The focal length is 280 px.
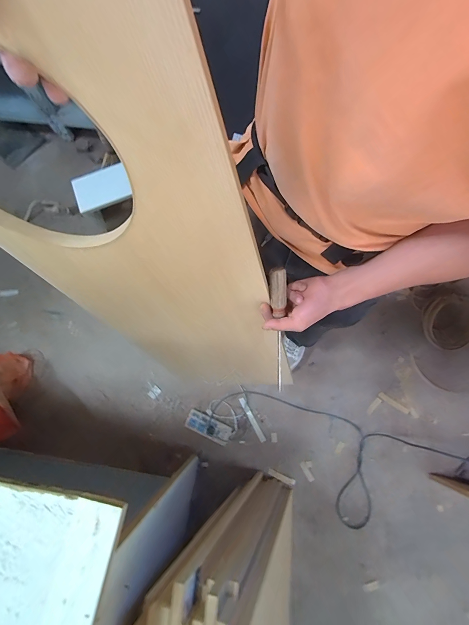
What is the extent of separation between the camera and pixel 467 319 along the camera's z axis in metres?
1.338

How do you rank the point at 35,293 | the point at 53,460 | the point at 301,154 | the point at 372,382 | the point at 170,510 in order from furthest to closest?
the point at 35,293 > the point at 372,382 > the point at 170,510 > the point at 53,460 > the point at 301,154

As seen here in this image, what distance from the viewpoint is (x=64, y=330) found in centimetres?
139.4

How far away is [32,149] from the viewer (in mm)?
1713

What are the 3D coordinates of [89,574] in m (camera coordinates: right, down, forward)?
(-0.169, 0.305, 0.330)

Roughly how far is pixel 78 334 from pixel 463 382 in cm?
183.4

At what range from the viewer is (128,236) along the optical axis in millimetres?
363

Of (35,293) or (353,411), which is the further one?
(35,293)

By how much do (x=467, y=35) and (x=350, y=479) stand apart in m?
1.330

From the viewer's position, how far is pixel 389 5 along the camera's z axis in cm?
15.9

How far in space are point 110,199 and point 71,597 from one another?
134.2cm

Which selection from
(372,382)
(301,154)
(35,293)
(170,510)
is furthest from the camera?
(35,293)

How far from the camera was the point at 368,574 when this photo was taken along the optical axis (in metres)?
1.071

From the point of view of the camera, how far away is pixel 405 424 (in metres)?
1.214

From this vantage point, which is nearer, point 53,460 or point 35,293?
point 53,460

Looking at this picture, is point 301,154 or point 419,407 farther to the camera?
point 419,407

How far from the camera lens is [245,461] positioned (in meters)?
1.176

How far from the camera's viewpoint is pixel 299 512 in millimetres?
1108

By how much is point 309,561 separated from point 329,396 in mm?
633

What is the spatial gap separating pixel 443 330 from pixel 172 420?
1312 mm

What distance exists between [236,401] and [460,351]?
1.066 m

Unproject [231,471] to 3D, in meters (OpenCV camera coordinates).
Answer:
(-0.013, 0.648, 1.150)

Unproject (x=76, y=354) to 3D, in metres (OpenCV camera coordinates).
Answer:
(-0.748, 0.198, 1.337)
